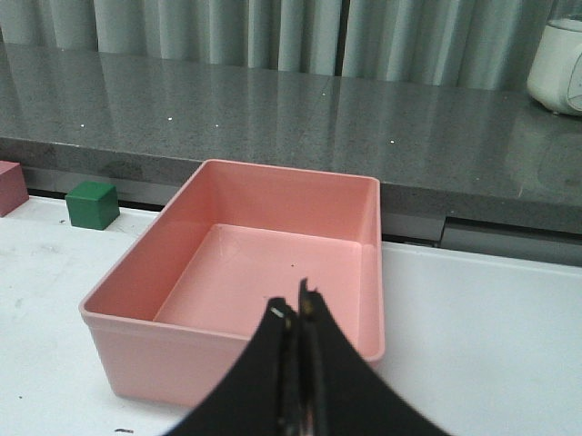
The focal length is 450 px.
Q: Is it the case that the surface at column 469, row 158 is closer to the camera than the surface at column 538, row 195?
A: no
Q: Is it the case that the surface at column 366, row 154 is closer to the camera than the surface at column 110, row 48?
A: yes
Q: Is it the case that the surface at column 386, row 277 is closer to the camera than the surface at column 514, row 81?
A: yes
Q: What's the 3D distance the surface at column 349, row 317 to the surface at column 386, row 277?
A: around 9.5cm
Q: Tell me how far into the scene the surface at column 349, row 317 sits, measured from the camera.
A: around 50.0cm
